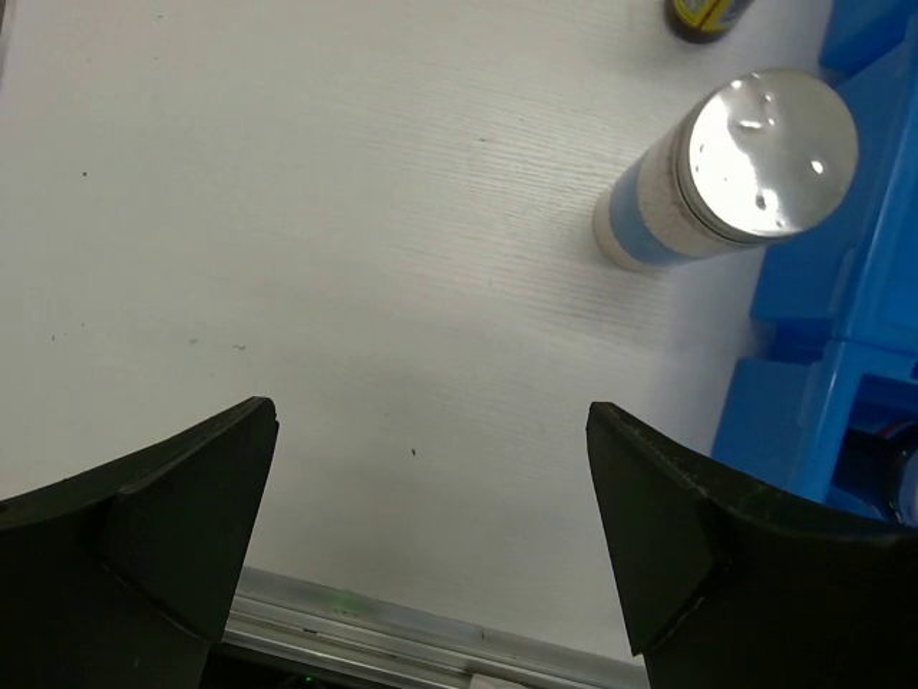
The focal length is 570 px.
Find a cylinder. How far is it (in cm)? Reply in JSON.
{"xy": [753, 168], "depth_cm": 18.8}
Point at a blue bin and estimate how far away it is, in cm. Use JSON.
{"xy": [839, 283], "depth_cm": 24.1}
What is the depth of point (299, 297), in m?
0.349
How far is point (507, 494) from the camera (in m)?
0.351
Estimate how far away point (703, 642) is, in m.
0.080
